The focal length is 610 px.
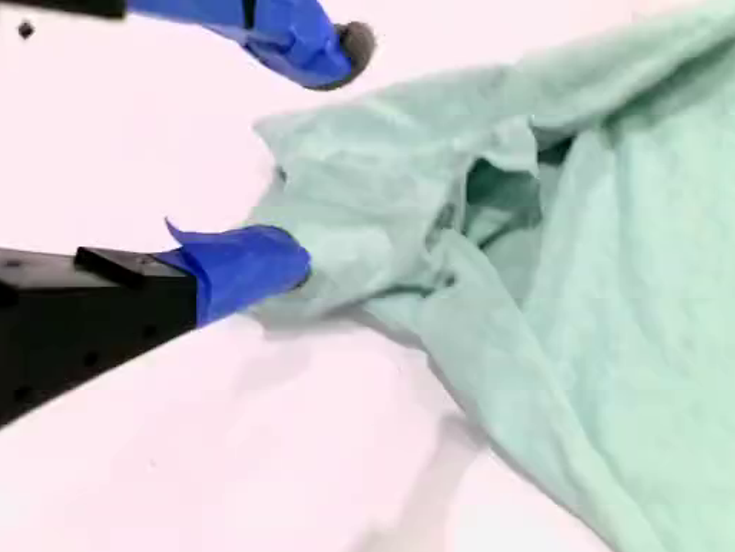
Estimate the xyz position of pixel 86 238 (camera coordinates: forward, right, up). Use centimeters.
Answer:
(38.6, -17.3, 2.6)

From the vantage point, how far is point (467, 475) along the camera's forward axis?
0.20 m

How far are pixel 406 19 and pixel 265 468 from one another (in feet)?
0.75

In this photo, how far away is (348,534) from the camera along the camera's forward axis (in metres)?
0.22

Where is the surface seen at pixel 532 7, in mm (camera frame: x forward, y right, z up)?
(248, 67, 121)

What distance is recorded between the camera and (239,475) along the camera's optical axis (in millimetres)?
256

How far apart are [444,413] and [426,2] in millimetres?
207

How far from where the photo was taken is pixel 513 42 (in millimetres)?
248

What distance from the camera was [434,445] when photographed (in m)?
0.21

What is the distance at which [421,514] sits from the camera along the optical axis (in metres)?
0.21

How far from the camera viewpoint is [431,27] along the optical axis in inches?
10.92

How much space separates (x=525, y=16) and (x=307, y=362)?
0.18 meters

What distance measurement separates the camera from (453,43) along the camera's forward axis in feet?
0.88

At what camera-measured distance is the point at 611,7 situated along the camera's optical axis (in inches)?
8.92

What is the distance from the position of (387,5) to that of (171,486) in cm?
26.6

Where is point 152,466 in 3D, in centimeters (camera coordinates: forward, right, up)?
(28.7, -9.6, -9.3)
